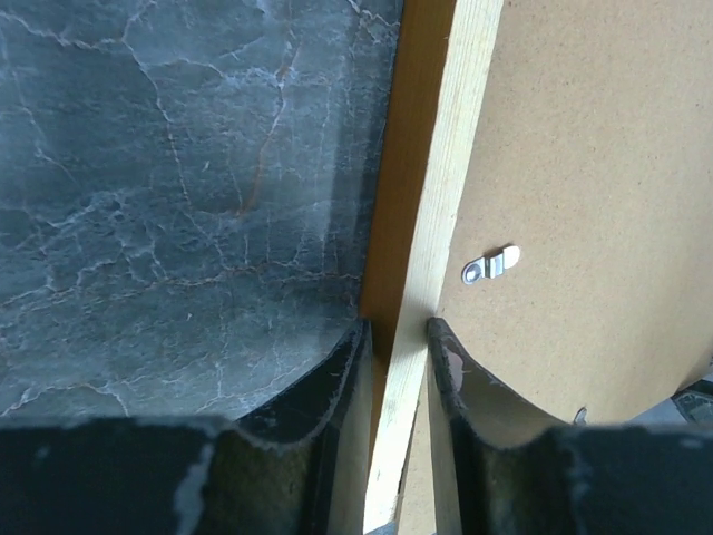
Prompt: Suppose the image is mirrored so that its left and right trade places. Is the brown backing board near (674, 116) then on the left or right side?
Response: Left.

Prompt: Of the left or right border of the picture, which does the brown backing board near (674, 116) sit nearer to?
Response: Right.

